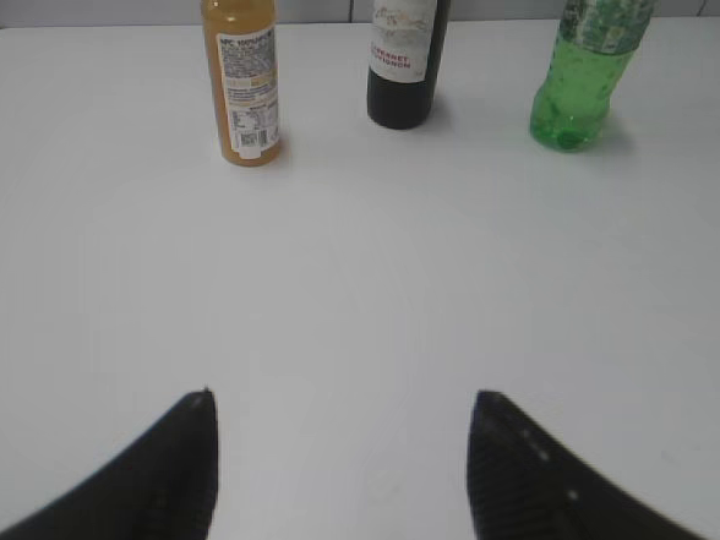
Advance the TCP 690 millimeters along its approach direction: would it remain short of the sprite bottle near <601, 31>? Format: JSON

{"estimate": false}

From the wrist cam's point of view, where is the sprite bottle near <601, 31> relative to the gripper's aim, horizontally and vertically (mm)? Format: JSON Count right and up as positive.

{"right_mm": 191, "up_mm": 85}

